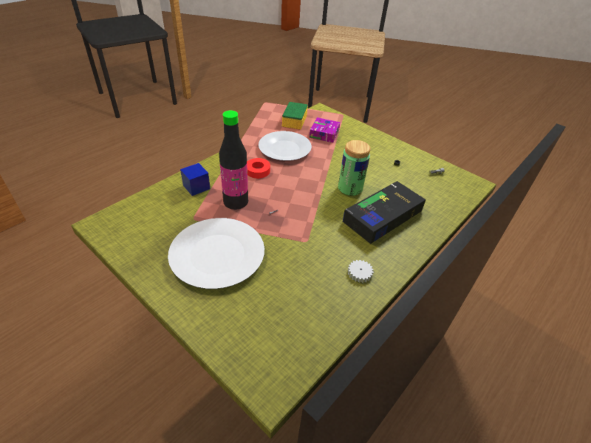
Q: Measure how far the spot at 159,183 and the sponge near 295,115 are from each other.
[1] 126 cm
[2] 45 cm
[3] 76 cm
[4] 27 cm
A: [2]
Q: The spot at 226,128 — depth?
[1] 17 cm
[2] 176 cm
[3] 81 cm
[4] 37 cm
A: [3]
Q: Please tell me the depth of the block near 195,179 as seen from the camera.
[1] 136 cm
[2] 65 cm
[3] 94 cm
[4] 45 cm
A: [3]
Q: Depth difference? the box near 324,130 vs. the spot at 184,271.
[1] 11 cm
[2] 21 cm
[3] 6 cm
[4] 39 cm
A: [4]
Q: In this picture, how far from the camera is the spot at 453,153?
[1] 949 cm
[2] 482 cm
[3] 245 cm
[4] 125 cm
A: [3]
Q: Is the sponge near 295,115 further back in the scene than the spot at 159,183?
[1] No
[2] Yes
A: [2]
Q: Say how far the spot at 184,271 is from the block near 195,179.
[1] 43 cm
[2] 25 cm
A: [2]
